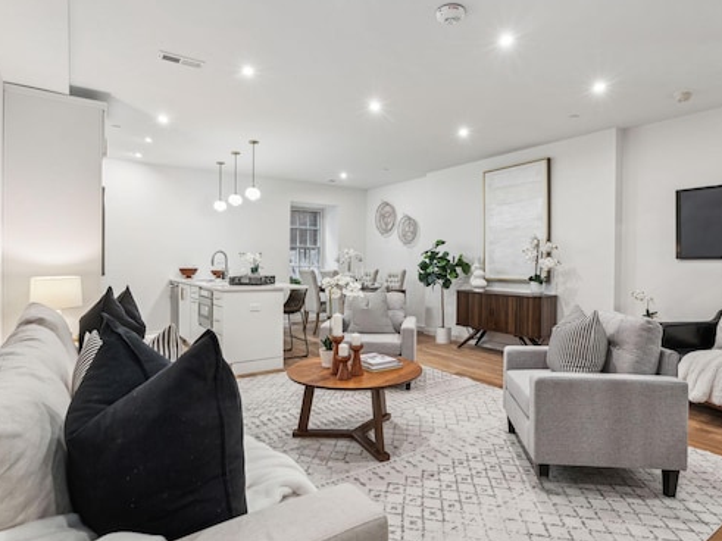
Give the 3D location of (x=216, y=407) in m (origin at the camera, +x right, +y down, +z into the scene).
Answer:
(-0.29, 0.28, 0.90)

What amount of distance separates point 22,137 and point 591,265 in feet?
17.5

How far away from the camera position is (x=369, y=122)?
453 centimetres

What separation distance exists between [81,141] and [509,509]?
4.06 m

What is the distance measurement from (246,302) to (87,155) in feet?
6.13

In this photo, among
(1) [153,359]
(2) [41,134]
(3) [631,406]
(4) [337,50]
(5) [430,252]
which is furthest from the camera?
(5) [430,252]

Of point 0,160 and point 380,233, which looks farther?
point 380,233

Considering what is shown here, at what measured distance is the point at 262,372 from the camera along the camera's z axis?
468cm

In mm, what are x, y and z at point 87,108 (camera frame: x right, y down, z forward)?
(-2229, -1334, 3765)

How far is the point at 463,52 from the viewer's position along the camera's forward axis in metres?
2.92

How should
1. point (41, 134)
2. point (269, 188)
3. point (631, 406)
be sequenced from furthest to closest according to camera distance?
1. point (269, 188)
2. point (41, 134)
3. point (631, 406)

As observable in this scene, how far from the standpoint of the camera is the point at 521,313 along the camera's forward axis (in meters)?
5.03

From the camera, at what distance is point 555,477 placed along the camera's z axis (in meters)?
2.33

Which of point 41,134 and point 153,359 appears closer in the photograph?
point 153,359

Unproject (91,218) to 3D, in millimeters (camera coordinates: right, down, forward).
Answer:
(-2186, -428, 3748)

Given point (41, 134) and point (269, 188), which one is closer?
point (41, 134)

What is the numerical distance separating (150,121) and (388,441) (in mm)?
3918

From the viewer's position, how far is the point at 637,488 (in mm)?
2189

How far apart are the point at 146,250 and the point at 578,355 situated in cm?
608

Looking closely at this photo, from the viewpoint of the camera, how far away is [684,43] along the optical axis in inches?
106

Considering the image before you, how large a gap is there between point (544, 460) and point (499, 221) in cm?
397

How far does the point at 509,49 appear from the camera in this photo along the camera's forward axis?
2.85 meters

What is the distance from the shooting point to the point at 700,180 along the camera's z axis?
3930mm
